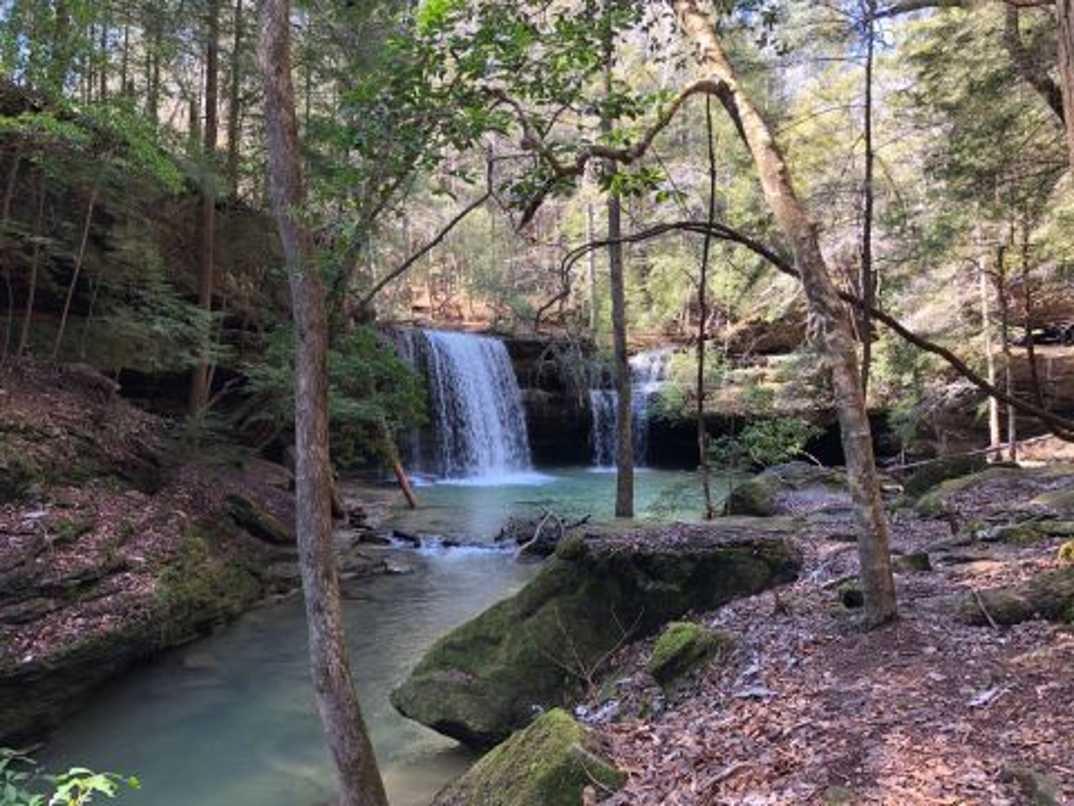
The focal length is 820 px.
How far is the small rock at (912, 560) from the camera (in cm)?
617.8
